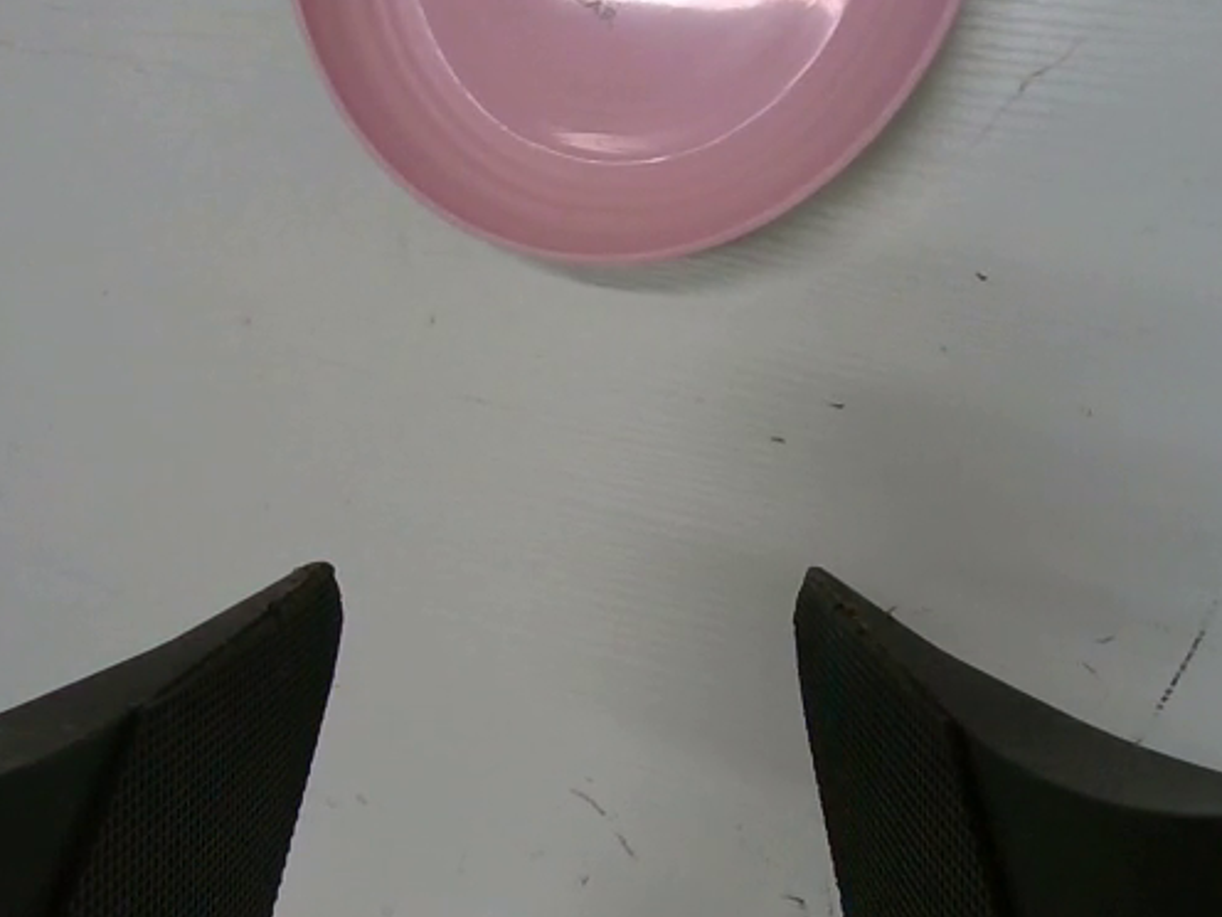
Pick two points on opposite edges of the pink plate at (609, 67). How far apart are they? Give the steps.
True size ~ 17.8 cm
Edge pixels: (321, 66), (927, 66)
Size in the image = 927 - 321 = 606 px
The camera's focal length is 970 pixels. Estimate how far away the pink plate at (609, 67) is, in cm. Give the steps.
Depth = focal length * true size / size in the image = 970 * 17.8 / 606 = 28.5 cm
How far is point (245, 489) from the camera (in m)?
0.384
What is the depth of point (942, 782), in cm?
8.3
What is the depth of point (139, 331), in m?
0.380
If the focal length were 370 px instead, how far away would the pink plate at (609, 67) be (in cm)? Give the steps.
Depth = focal length * true size / size in the image = 370 * 17.8 / 606 = 10.9 cm
